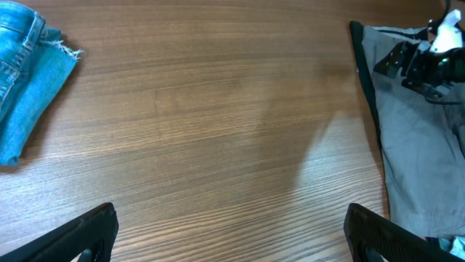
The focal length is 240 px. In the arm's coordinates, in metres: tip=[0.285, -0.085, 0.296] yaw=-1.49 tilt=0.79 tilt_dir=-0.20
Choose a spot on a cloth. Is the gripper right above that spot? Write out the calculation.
Cloth: at (38, 61)
Where the gripper would land: (180, 206)
Gap right in the picture: about -0.229 m
Gap up in the picture: about 0.208 m
Picture right, in the arm's axes = (cos(yaw), sin(yaw)) = (cos(-1.49), sin(-1.49)) = (0.081, -0.997)
Picture up, in the arm's axes = (-sin(yaw), cos(yaw)) = (0.997, 0.081)
Move = gap right * picture right + gap up * picture up = -0.229 * (0.081, -0.997) + 0.208 * (0.997, 0.081) = (0.189, 0.245) m
New position = tip + move = (0.285, -0.085) + (0.189, 0.245) = (0.474, 0.160) m
Length of the move = sqrt(0.189^2 + 0.245^2) = 0.309 m
Lined up (within 0.02 m)? 0.309 >= 0.02, so no
